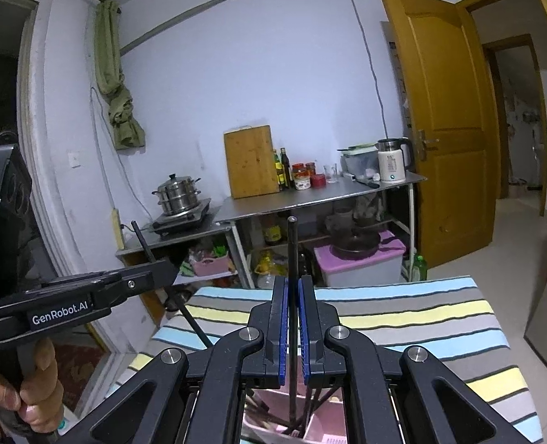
> Straight-line distance, the holder located at (x=325, y=432) to the point at (x=152, y=108)? Report lengths in meters.
1.87
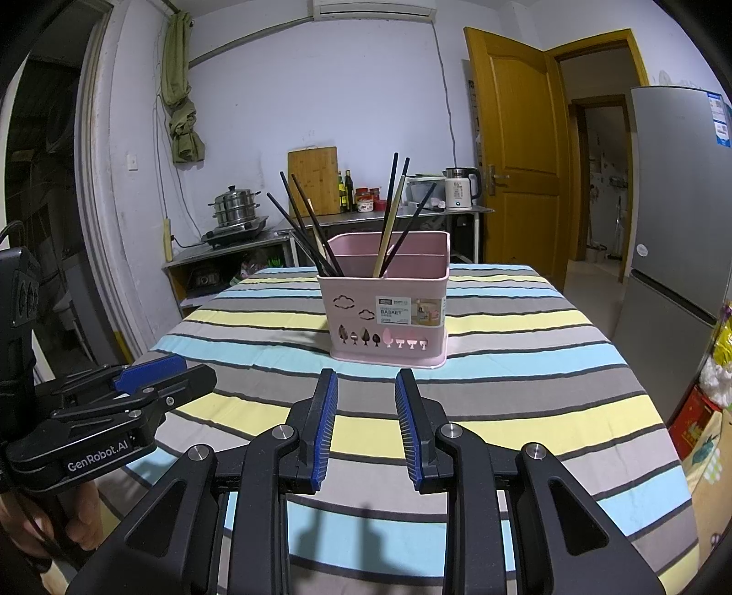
> Straight-line distance, the kettle located at (x=460, y=192) to the pink utensil basket located at (x=389, y=316)? Report lengths in meters.
1.29
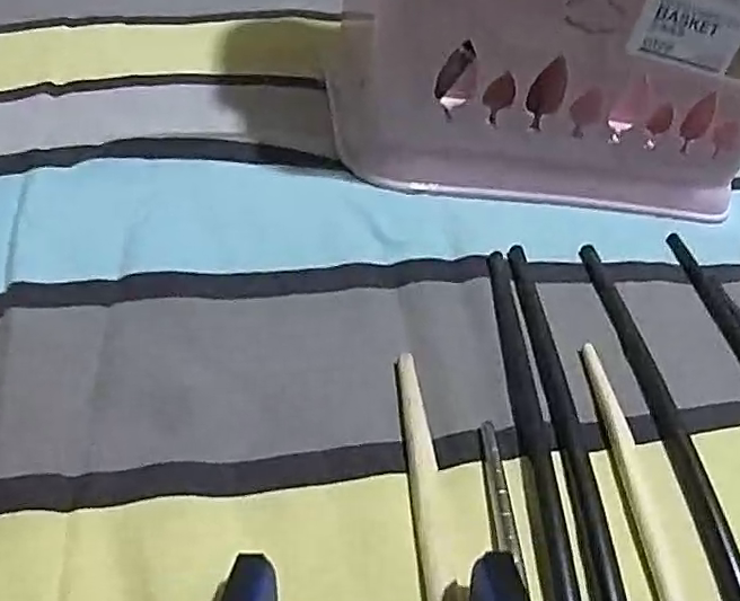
> Straight-line distance, the pink utensil basket located at (x=558, y=26) to the point at (x=481, y=575)? Report lengths in meters.
0.14
